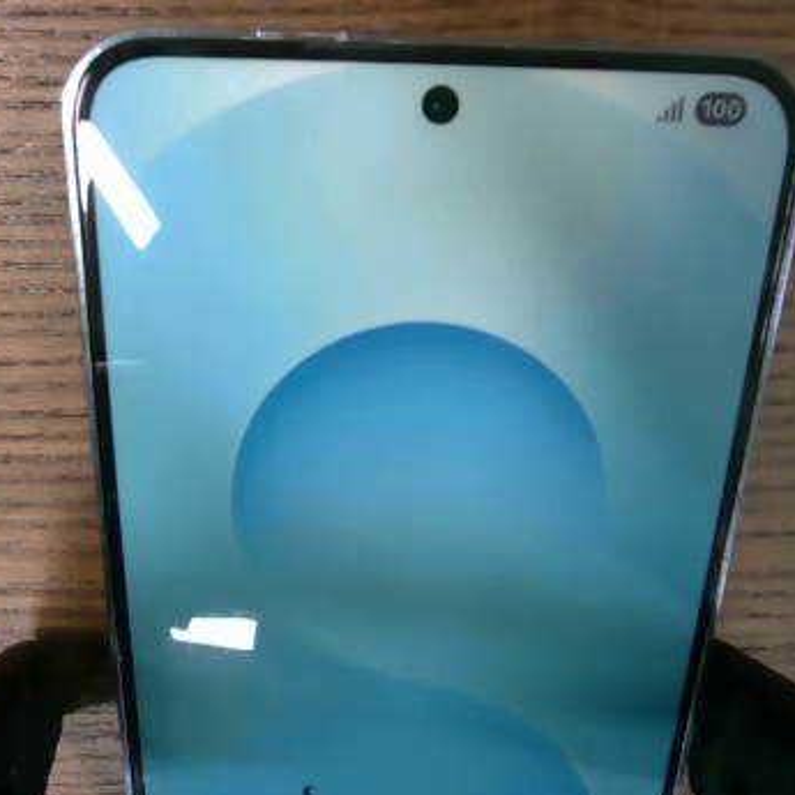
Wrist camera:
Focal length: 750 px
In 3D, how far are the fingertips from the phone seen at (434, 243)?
roughly 0.055 meters
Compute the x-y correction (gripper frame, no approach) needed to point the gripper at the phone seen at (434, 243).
right: 0.007 meters, up: 0.055 meters
